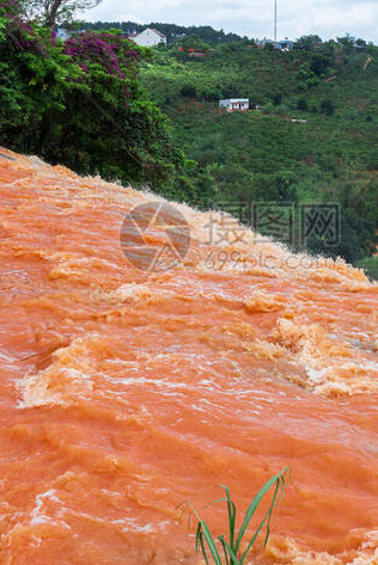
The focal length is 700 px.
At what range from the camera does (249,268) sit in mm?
6108

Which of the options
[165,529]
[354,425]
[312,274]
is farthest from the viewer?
[312,274]

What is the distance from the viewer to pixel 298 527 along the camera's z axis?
2.53 meters

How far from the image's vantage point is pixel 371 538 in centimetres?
245

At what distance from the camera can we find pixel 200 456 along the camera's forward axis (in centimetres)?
289

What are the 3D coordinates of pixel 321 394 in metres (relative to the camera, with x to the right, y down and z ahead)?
(0.68, 0.57, 3.60)

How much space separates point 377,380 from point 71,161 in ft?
42.4

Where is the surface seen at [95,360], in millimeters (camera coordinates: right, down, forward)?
(-492, 406, 3781)

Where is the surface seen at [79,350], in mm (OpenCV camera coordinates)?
(-585, 361, 3848)

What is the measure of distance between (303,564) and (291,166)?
24.5m

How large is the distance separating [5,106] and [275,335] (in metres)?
9.82

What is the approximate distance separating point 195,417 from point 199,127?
27779 millimetres

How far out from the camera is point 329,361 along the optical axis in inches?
158

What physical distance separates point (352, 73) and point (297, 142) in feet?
34.4

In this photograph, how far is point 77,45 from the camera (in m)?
15.2

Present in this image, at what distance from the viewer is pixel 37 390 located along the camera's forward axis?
11.1 ft

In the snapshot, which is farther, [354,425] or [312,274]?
[312,274]

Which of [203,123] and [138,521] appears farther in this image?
[203,123]

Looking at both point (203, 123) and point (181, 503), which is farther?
point (203, 123)

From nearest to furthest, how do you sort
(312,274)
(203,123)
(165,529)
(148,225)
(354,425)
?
(165,529) < (354,425) < (312,274) < (148,225) < (203,123)

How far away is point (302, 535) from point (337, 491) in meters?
0.31

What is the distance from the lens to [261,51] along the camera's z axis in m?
41.9

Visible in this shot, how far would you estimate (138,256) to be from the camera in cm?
609
